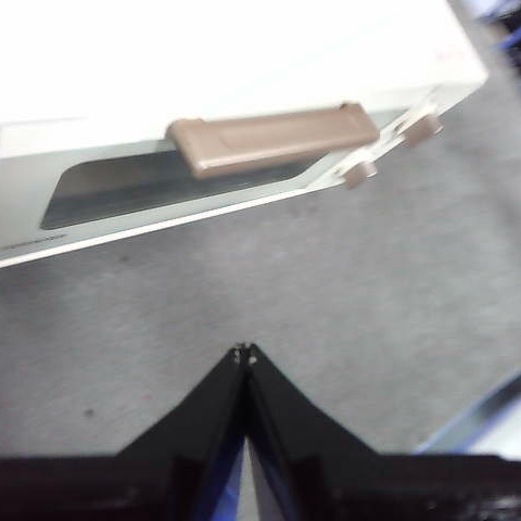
Left of the end effector or right of it, where's the oven at x=161, y=66?
left
Where along the depth axis is the oven at x=161, y=66, counting from the camera? No need to be exact.
9 inches
Gripper vs the oven at x=161, y=66 in the camera picture: move up or move down to point straight at it?
up
